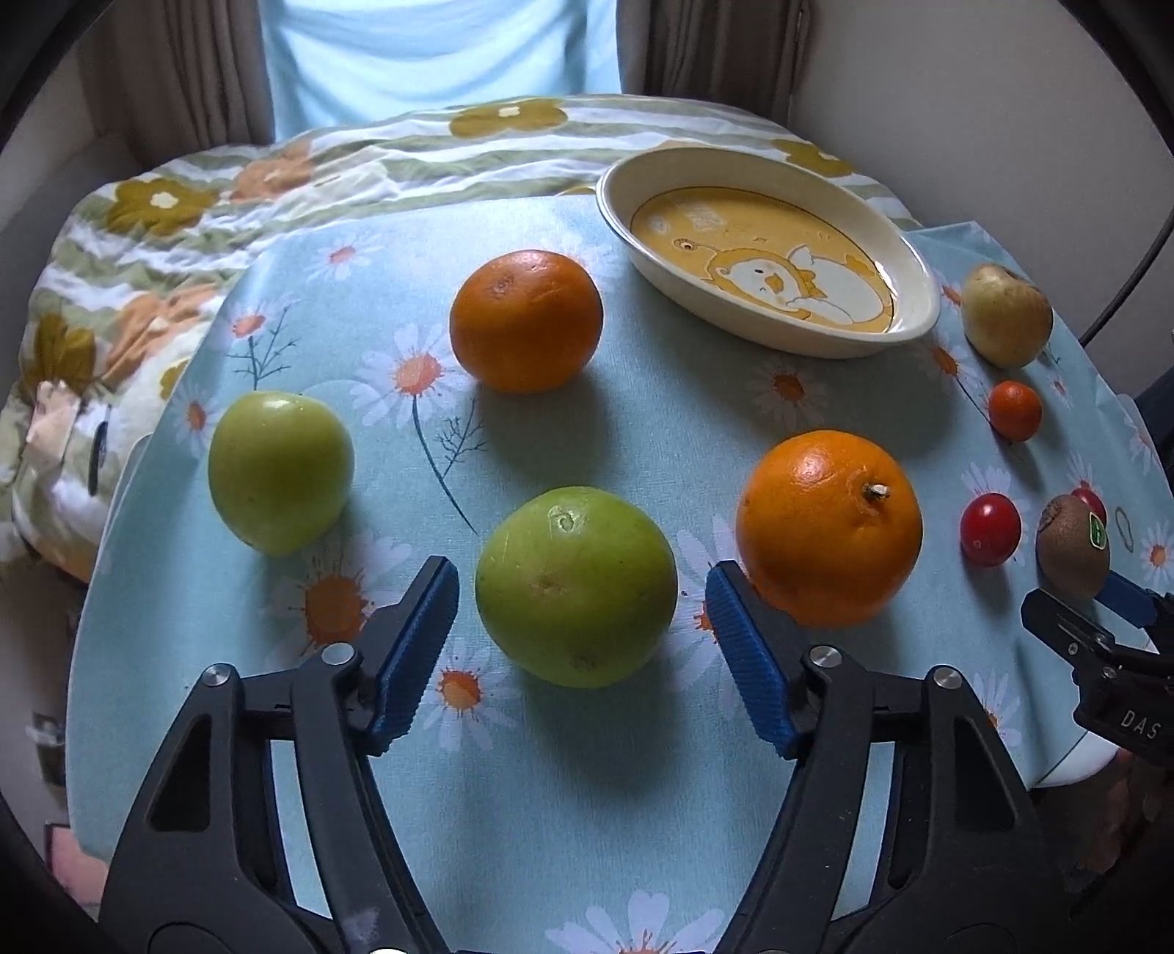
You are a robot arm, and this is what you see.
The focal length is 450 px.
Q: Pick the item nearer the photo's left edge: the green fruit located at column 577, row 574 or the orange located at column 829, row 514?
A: The green fruit.
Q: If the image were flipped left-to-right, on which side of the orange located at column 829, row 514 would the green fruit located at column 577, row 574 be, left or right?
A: Right.
